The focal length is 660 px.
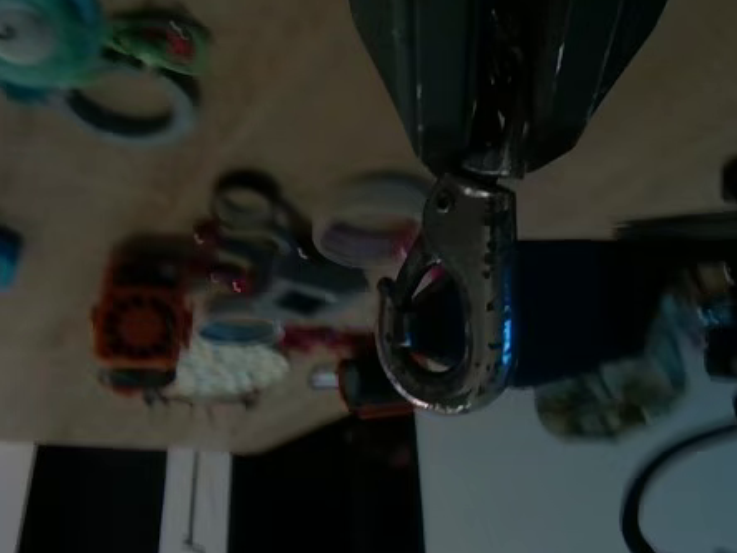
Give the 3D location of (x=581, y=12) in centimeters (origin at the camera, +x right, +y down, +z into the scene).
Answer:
(2.3, -2.8, 6.8)

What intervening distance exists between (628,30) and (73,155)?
15.21 inches

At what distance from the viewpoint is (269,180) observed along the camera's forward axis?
433 millimetres

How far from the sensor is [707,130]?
0.39 meters

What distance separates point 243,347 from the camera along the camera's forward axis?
2.296 feet

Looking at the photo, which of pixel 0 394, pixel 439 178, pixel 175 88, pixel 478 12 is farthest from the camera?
pixel 0 394

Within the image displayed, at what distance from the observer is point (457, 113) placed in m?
0.08

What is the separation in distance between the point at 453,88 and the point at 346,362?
637 mm

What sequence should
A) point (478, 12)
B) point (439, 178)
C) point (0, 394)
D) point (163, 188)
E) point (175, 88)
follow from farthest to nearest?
point (0, 394)
point (163, 188)
point (175, 88)
point (439, 178)
point (478, 12)

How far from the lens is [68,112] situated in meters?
0.35

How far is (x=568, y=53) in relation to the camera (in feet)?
0.24

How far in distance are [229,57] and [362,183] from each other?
0.13m

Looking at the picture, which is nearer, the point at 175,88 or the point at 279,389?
the point at 175,88

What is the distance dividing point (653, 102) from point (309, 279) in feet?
0.86

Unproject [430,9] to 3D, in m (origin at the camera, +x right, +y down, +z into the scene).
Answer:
(0.006, -0.027, 0.065)

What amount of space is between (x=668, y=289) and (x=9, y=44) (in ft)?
0.80

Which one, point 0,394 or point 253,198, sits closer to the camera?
point 253,198

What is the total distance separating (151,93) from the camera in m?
0.35

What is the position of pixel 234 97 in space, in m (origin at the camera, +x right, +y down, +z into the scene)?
(-0.070, -0.095, 0.356)

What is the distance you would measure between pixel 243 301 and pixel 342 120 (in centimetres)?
24.0

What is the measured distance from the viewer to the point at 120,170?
0.42 m

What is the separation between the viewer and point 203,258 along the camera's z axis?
521 mm

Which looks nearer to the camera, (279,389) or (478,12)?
(478,12)
